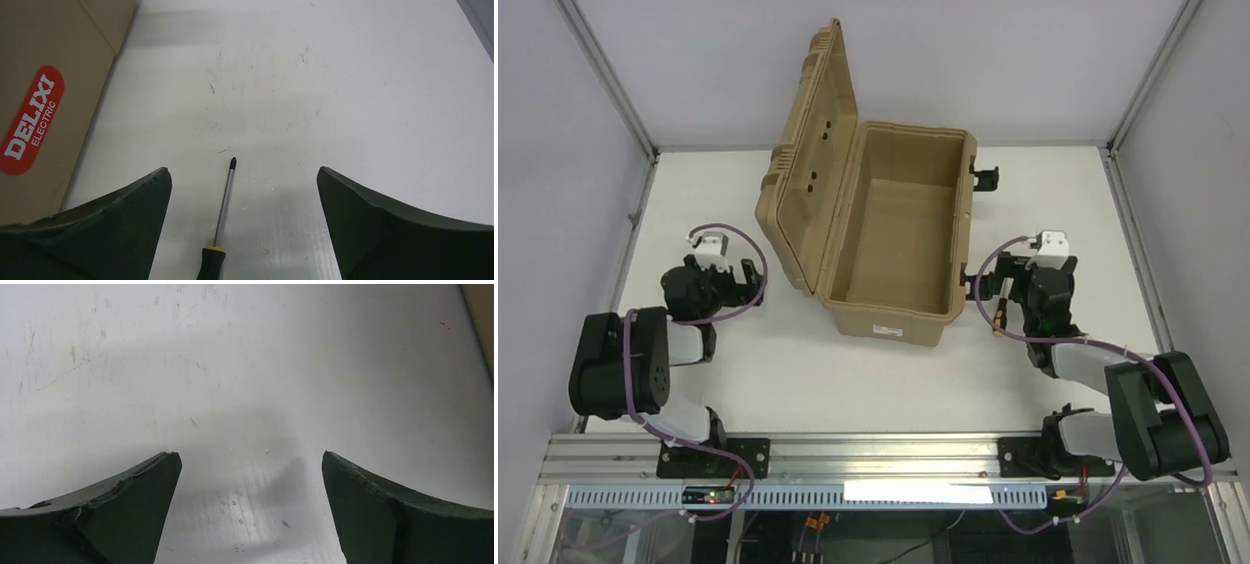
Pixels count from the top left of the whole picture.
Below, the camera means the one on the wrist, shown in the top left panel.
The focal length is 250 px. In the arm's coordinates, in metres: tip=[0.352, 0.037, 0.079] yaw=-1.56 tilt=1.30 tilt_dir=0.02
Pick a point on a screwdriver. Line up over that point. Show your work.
Screwdriver: at (223, 204)
Going straight down, the gripper lands at: (249, 196)
Error right in the picture ≈ -0.021 m
Error up in the picture ≈ -0.007 m
Picture right, in the arm's axes = (cos(yaw), sin(yaw)) = (cos(-1.56), sin(-1.56)) = (0.011, -1.000)
Picture up, in the arm's axes = (-sin(yaw), cos(yaw)) = (1.000, 0.011)
Move = error right * picture right + error up * picture up = -0.021 * (0.011, -1.000) + (-0.007) * (1.000, 0.011) = (-0.007, 0.021) m
New position = tip + move = (0.352, 0.037) + (-0.007, 0.021) = (0.345, 0.058) m
Distance to move = sqrt((-0.007)^2 + 0.021^2) = 0.022 m
Lined up already (within 0.02 m)? 0.022 >= 0.02, so no
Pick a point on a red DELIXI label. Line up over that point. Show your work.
Red DELIXI label: at (32, 119)
Going straight down, the gripper lands at: (249, 196)
Error right in the picture ≈ -0.140 m
Error up in the picture ≈ 0.037 m
Picture right, in the arm's axes = (cos(yaw), sin(yaw)) = (cos(-1.56), sin(-1.56)) = (0.011, -1.000)
Picture up, in the arm's axes = (-sin(yaw), cos(yaw)) = (1.000, 0.011)
Move = error right * picture right + error up * picture up = -0.140 * (0.011, -1.000) + 0.037 * (1.000, 0.011) = (0.035, 0.140) m
New position = tip + move = (0.352, 0.037) + (0.035, 0.140) = (0.387, 0.177) m
Distance to move = sqrt(0.035^2 + 0.140^2) = 0.144 m
Lined up already (within 0.02 m)? 0.144 >= 0.02, so no
